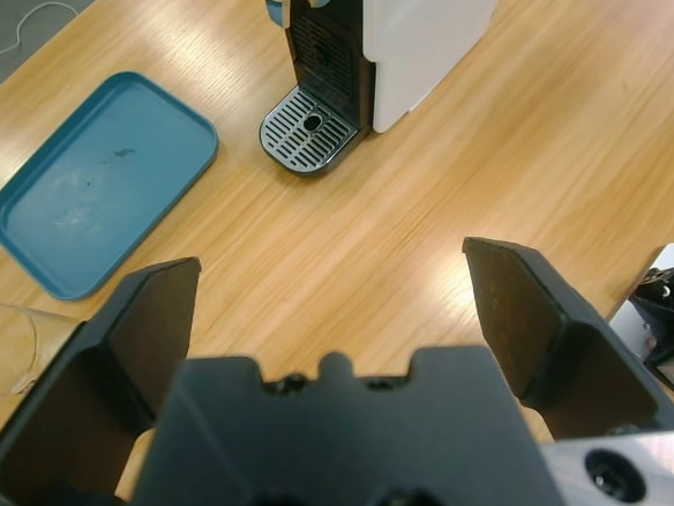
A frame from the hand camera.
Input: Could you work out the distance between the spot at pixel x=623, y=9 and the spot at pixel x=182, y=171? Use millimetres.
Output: 529 mm
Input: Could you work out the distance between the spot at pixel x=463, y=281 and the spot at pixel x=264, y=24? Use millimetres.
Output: 372 mm
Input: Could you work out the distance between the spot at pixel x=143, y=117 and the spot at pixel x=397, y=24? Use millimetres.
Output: 294 mm
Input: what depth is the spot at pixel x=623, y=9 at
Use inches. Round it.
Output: 16 in
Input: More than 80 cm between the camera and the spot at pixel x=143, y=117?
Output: Nope
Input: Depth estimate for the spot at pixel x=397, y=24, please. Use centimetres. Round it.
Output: 26 cm
